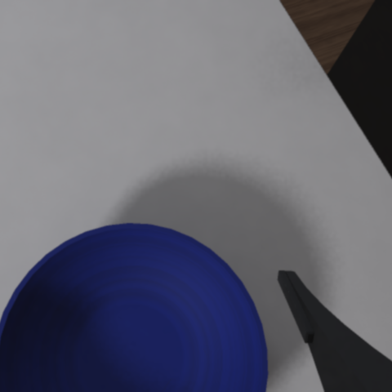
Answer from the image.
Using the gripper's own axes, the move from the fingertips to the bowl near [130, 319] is 0.8 cm left, 8.7 cm down and 8.9 cm forward.
